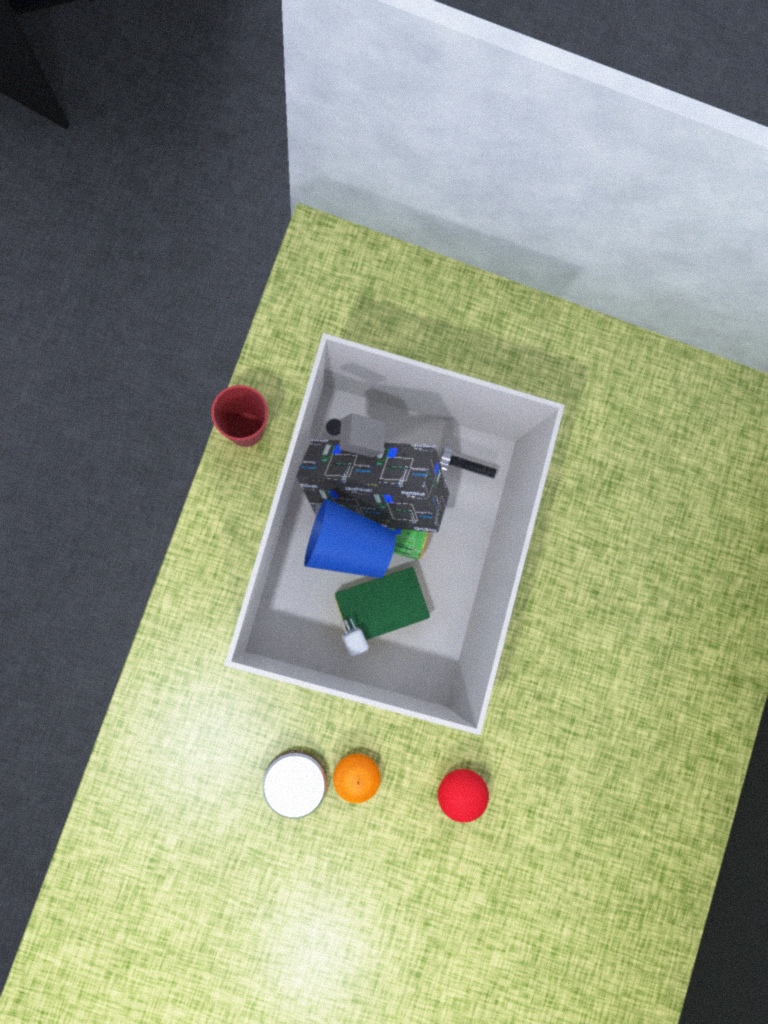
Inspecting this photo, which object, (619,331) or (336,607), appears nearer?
(336,607)

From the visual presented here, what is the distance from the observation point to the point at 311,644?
1187 millimetres

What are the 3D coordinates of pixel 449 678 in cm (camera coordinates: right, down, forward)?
(9.1, 23.2, 119.9)

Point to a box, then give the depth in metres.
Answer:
(378,483), 1.041 metres

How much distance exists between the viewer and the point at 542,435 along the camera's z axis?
3.530 ft

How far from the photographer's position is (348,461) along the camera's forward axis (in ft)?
3.52

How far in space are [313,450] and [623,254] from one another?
0.47 m

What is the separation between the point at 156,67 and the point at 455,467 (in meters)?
1.52

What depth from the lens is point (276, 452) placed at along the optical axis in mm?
1214

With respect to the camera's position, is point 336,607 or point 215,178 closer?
point 336,607

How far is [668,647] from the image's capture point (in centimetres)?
123.4

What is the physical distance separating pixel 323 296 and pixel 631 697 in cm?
72.4

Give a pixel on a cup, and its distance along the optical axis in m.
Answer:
(240, 414), 1.211 m

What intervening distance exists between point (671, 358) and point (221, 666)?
0.79 meters

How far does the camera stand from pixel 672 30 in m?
2.26

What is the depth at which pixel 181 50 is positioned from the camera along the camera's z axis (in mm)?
2135

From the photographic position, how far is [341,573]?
120.1cm

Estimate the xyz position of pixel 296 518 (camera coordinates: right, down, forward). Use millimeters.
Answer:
(-122, 9, 1204)

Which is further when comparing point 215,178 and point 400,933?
point 215,178
